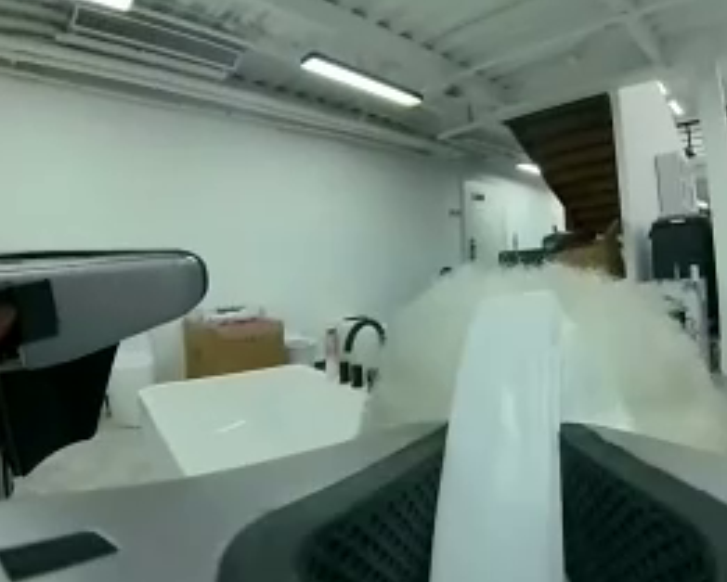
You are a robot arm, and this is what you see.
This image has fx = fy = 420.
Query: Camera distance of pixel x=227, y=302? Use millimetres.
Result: 4242 millimetres.
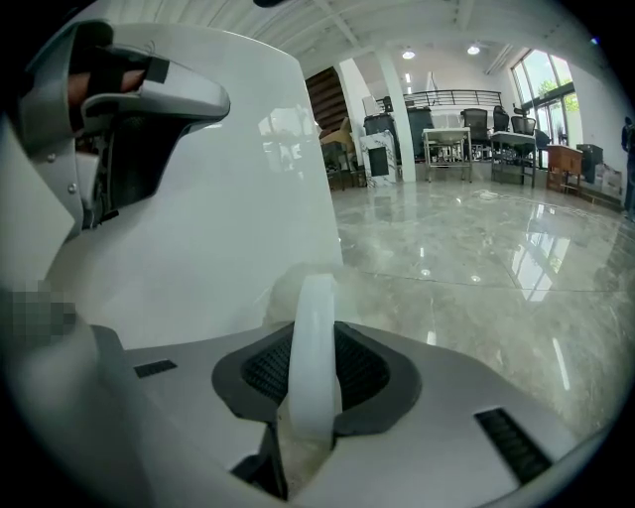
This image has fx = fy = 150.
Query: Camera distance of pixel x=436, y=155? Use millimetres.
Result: 1995 millimetres.
